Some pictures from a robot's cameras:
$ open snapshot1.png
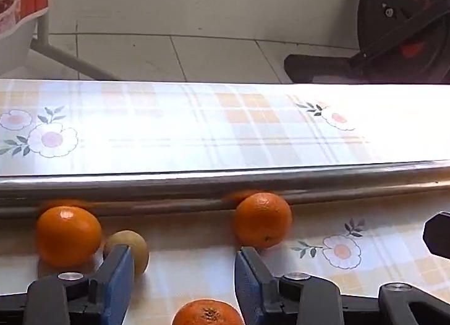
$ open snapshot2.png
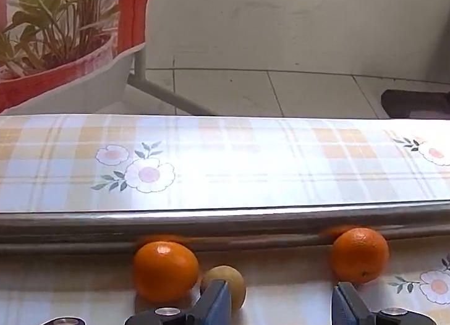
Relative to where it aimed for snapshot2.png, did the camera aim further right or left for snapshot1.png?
Right.
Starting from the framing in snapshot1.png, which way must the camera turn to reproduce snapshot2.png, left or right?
Left.
